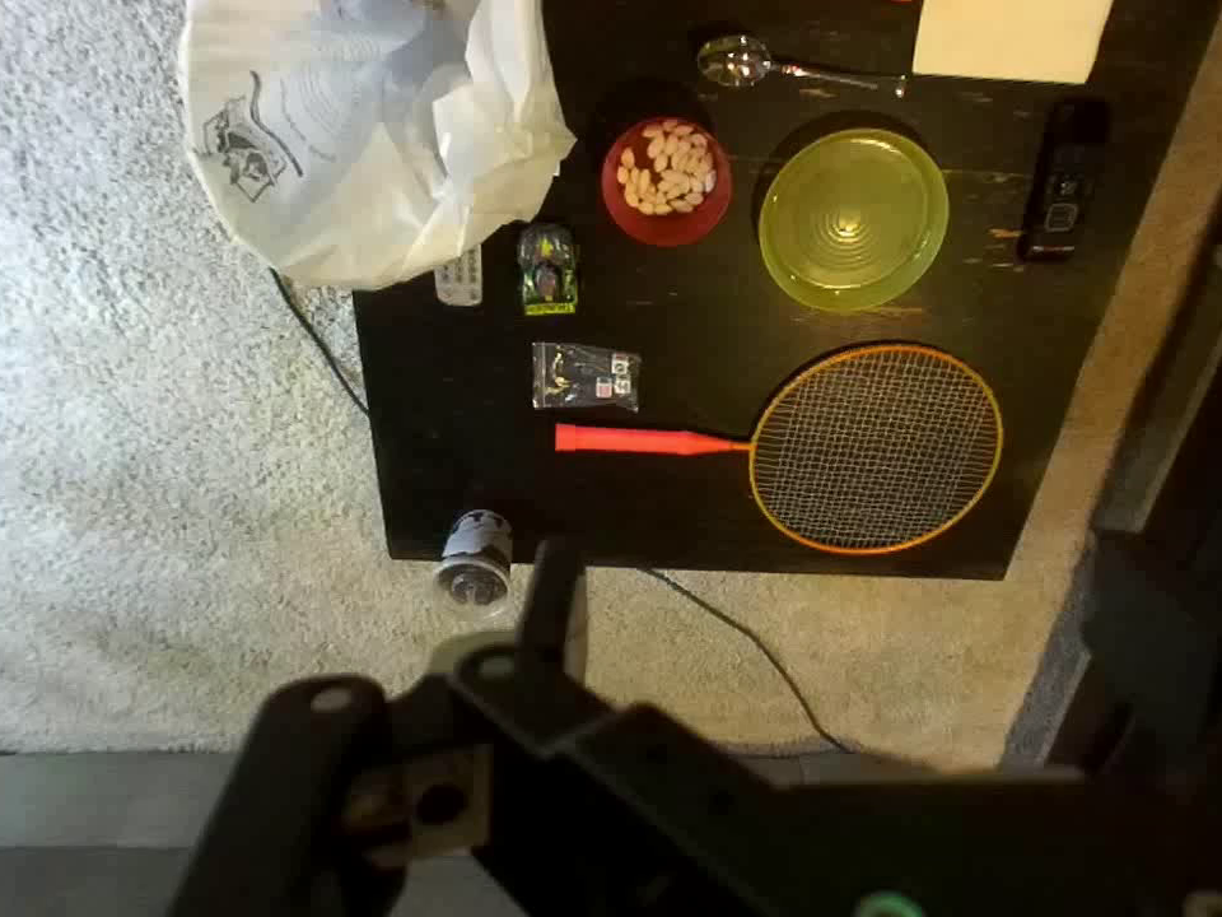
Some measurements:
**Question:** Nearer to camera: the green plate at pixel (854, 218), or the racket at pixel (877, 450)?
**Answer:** green plate

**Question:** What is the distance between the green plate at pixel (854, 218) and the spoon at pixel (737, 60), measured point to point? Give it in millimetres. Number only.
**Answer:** 192

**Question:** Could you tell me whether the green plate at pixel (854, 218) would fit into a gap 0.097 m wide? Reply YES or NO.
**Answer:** NO.

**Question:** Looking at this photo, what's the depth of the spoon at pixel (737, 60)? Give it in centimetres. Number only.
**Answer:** 84

